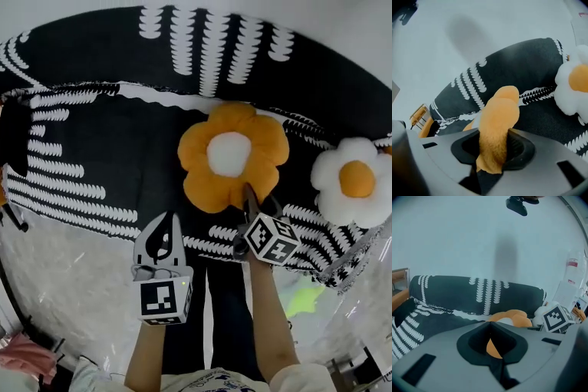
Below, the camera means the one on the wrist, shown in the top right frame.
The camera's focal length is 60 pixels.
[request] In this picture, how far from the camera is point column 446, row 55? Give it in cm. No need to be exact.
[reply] approximately 32 cm
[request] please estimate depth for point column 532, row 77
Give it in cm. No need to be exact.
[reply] approximately 26 cm
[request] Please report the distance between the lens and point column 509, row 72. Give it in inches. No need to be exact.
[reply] approximately 11 in
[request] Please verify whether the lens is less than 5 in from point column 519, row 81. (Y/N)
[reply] N
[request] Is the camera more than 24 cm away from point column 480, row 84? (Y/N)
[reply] Y
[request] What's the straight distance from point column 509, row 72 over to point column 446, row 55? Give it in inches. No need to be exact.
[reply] approximately 18 in
